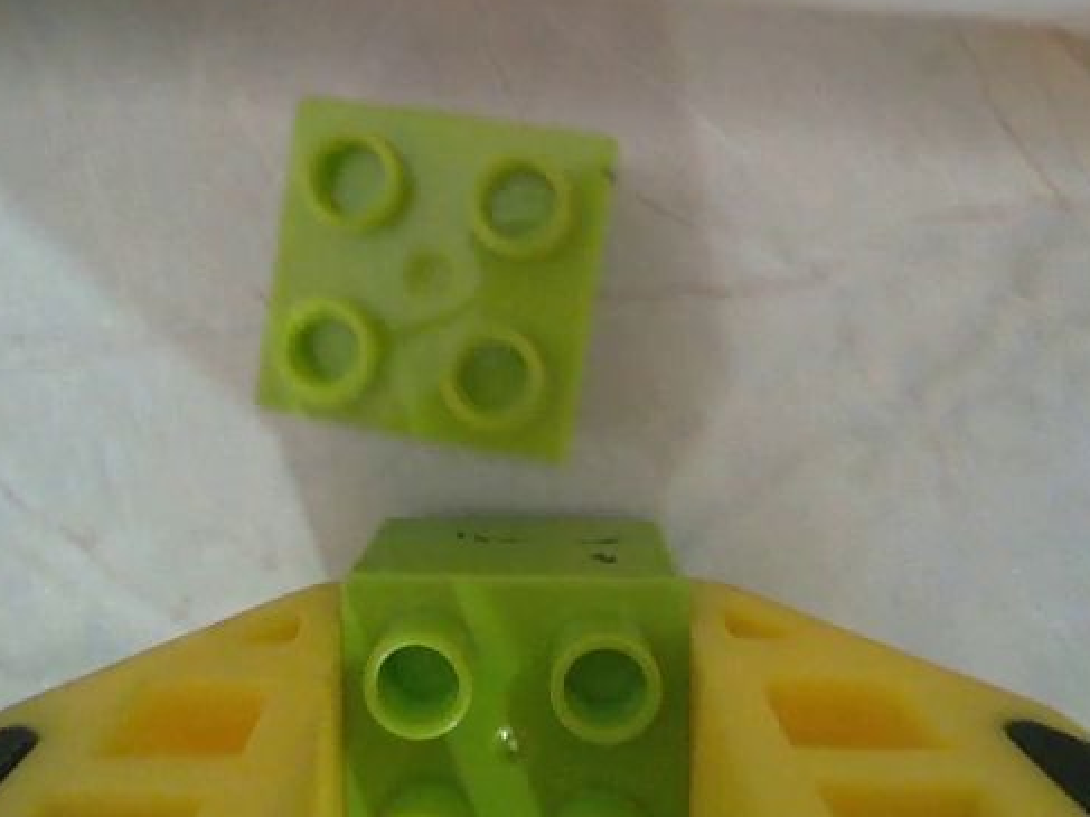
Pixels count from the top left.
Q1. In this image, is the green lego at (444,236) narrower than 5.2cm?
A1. yes

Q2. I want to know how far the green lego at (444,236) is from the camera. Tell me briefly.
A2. Maybe 8.2cm.

